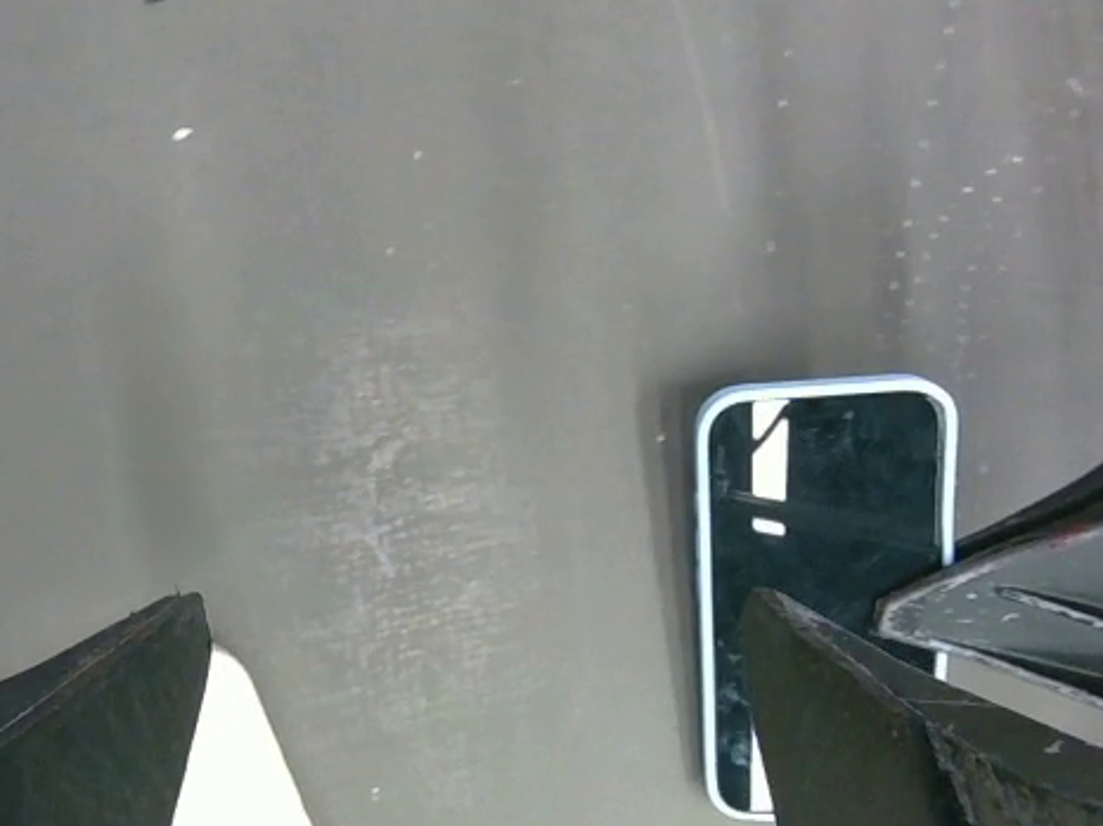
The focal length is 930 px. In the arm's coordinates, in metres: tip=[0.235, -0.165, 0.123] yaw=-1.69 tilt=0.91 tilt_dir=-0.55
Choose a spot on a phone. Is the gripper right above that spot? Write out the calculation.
Phone: at (827, 474)
Where the gripper would land: (278, 545)
Offset right in the image: about 0.173 m
Offset up in the image: about 0.015 m
Image right, in the arm's axes = (cos(yaw), sin(yaw)) = (cos(-1.69), sin(-1.69)) = (-0.119, -0.993)
Image up, in the arm's axes = (-sin(yaw), cos(yaw)) = (0.993, -0.119)
Move = offset right * image right + offset up * image up = 0.173 * (-0.119, -0.993) + 0.015 * (0.993, -0.119) = (-0.006, -0.174) m
New position = tip + move = (0.235, -0.165) + (-0.006, -0.174) = (0.229, -0.339) m
Length of the move = sqrt((-0.006)^2 + (-0.174)^2) = 0.174 m
Lined up (within 0.02 m)? 0.174 >= 0.02, so no
